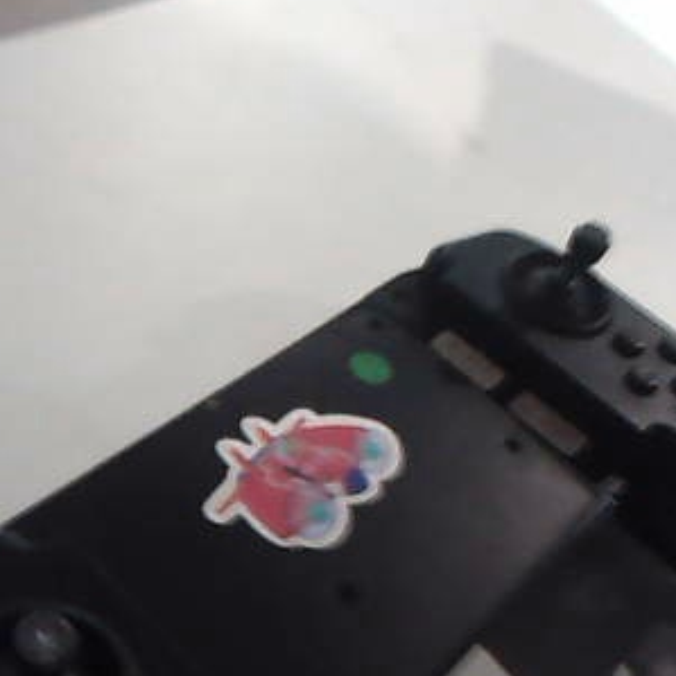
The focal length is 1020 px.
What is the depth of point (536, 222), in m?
0.366
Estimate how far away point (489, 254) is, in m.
0.276
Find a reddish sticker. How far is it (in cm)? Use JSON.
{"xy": [308, 466], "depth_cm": 22.7}
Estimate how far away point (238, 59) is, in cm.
36.9
